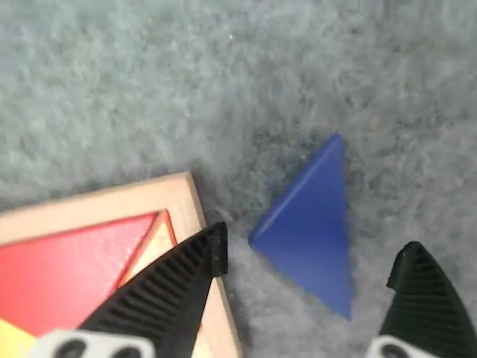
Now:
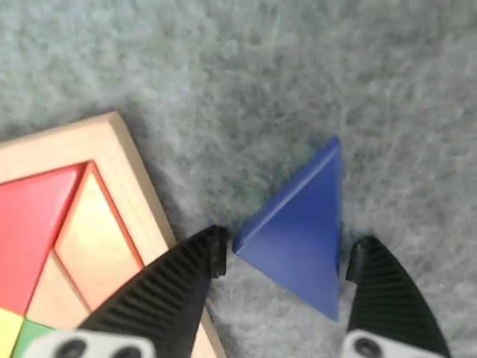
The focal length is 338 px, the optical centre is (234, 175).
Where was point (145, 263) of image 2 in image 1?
hidden
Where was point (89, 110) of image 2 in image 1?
[159, 171]
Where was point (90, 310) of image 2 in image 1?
hidden
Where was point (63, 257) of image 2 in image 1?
hidden
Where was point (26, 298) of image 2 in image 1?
hidden
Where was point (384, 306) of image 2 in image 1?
on the gripper
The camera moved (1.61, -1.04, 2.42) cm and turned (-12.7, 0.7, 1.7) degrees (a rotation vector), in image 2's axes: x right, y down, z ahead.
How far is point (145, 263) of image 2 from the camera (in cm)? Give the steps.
In image 1: hidden, so can't triangulate
Depth ~ 13.5 cm
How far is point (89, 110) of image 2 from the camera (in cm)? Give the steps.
In image 1: (159, 171)
Lens distortion: small
Without the rotation = (159, 171) rotated by (12.7, -0.7, -1.7) degrees = (151, 97)
Disparity in x = 151 - 89 = 62 px
Pixels from centre = 151 - 234 = -83 px
Depth = (focal length * move right - pixels from centre * move ahead) / disparity = (338 * 1.61 - (-83) * 2.42) / 62 = (544.18 - (-200.86)) / 62 = 745.04 / 62 = 12.0 cm
